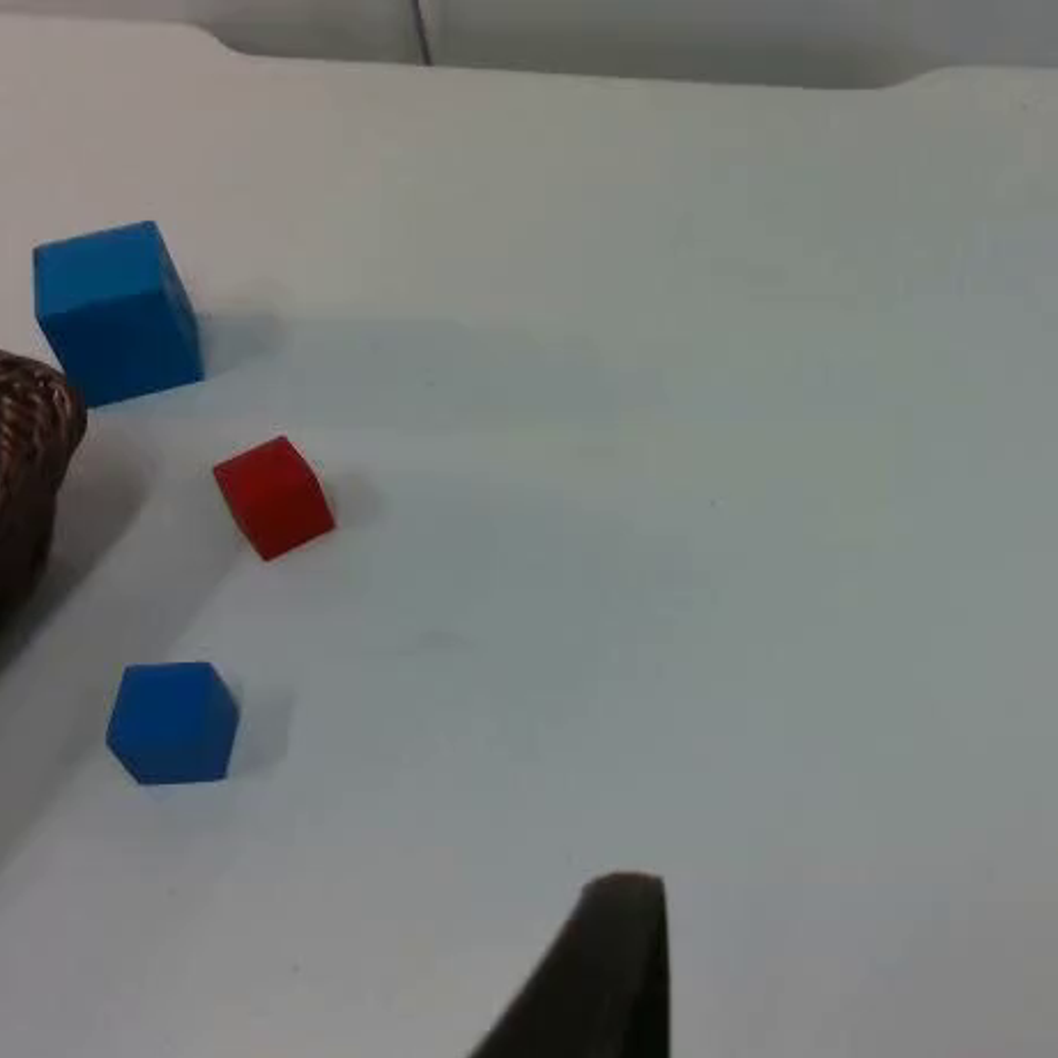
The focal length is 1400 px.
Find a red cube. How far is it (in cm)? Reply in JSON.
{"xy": [272, 488], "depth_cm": 51.0}
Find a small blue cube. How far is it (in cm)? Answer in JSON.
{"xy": [113, 309], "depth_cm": 55.4}
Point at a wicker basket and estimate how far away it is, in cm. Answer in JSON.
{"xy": [35, 408], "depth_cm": 48.3}
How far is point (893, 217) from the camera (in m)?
0.65
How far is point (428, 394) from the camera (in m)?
0.58
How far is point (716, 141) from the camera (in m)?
0.70
